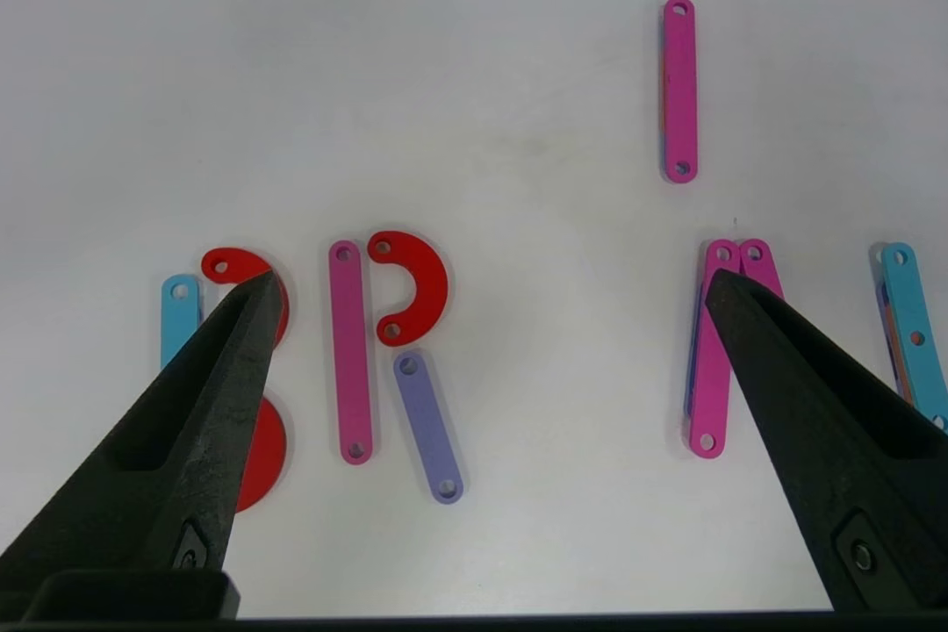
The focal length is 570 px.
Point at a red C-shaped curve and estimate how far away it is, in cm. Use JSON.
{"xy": [397, 248], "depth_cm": 34.0}
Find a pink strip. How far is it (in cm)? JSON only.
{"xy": [346, 282], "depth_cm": 33.3}
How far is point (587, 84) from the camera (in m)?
0.373
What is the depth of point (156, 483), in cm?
7.4
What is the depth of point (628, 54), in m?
0.379
